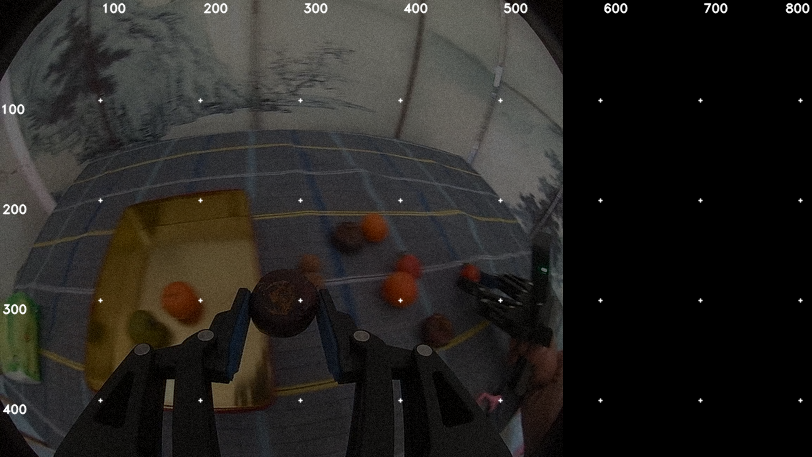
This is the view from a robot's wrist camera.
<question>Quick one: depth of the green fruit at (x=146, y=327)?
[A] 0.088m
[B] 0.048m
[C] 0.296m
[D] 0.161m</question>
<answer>D</answer>
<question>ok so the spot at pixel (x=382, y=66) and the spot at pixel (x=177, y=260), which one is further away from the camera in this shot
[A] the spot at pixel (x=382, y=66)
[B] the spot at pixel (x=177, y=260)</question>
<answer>A</answer>
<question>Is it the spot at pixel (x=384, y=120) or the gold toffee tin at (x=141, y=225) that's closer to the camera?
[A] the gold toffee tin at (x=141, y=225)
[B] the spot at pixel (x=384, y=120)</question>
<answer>A</answer>
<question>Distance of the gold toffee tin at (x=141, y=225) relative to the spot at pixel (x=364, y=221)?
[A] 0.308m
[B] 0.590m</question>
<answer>A</answer>
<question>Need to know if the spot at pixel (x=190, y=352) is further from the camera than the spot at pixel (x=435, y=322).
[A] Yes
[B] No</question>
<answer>B</answer>
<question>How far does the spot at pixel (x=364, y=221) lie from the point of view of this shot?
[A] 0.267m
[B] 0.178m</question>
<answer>A</answer>
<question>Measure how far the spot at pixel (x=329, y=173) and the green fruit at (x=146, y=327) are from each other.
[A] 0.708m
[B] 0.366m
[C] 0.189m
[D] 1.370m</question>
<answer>B</answer>
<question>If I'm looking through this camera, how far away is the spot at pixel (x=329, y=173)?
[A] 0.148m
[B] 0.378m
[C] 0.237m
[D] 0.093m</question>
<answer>B</answer>
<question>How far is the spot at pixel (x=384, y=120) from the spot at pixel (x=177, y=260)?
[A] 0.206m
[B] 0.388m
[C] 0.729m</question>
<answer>C</answer>
